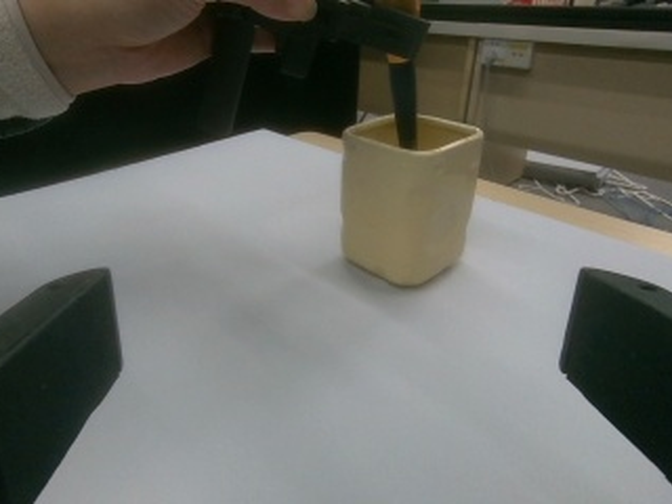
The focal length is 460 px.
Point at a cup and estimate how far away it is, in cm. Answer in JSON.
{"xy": [408, 187], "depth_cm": 30.4}
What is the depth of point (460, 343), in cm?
29.8
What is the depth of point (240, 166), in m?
0.582
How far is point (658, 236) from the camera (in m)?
0.450
